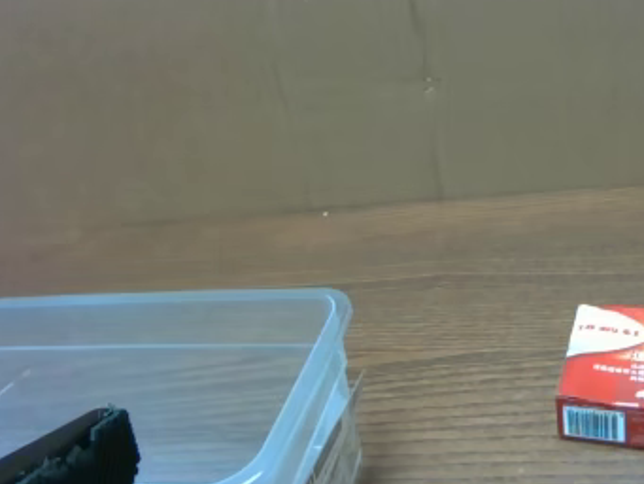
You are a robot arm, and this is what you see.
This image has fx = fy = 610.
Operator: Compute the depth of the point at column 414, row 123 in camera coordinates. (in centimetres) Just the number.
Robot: 60.5
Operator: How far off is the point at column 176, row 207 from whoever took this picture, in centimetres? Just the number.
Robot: 74.1
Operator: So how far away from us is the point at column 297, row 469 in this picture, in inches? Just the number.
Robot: 9.5
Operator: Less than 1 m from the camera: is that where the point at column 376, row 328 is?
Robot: Yes
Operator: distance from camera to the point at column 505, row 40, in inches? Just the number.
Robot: 21.2
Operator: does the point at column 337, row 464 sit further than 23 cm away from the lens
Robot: Yes
